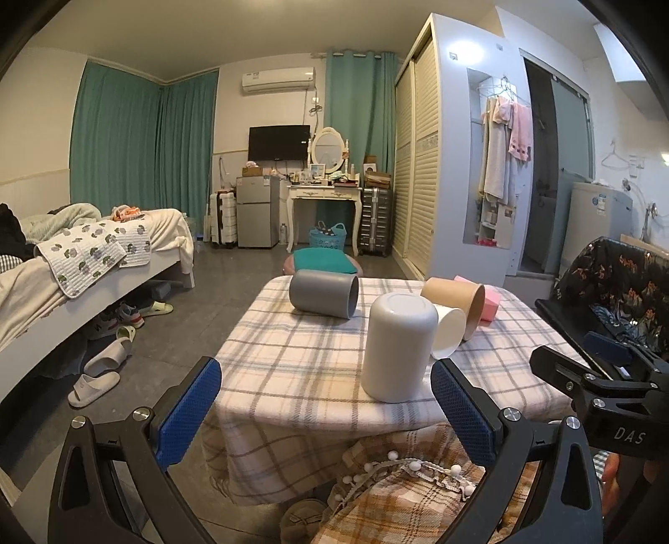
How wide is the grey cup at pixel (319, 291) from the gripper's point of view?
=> About 6.6 cm.
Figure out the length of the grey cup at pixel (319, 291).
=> About 11.7 cm.
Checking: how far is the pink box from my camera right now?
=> About 38.3 cm.
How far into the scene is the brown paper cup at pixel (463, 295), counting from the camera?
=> About 32.5 cm.
